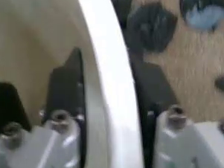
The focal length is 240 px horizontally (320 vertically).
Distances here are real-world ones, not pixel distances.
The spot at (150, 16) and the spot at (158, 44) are 3.7 cm apart.
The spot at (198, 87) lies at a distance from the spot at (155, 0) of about 11.9 cm.
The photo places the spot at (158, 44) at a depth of 38.2 cm.
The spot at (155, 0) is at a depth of 39.6 cm.
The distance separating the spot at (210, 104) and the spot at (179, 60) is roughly 6.1 cm.
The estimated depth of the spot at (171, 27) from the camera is 38.6 cm.
